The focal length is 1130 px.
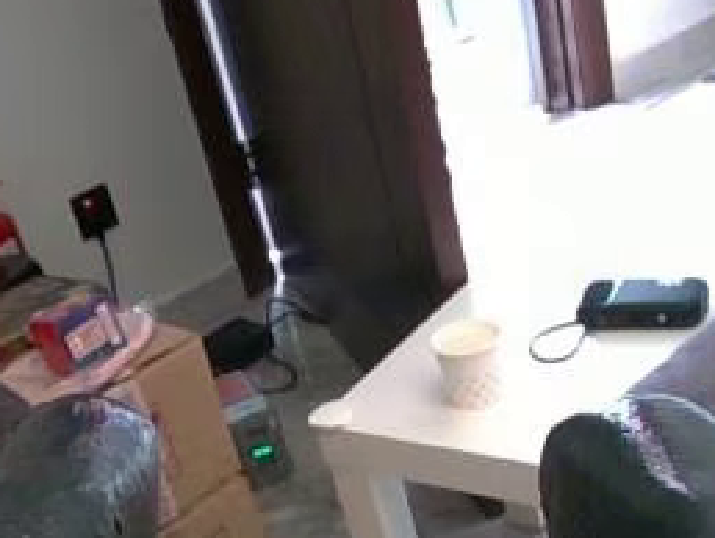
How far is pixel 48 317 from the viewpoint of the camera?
1116 mm

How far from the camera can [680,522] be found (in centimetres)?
7.4

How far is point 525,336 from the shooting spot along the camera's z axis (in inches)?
44.95

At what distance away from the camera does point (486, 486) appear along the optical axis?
0.99 metres
